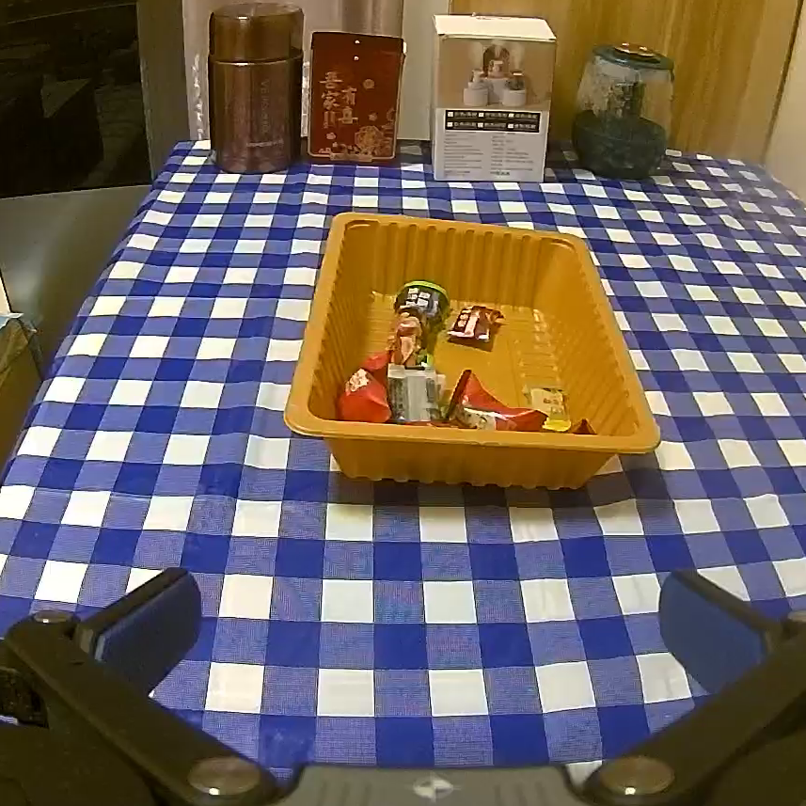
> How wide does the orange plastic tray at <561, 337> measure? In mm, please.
around 215 mm
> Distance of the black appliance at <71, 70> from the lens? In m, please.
around 0.834 m
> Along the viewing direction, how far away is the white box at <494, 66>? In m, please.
around 0.721 m
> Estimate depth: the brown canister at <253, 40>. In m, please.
around 0.702 m
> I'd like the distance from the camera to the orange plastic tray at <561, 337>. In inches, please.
around 21.9 in
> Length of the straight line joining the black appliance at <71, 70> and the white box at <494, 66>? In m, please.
around 0.609 m
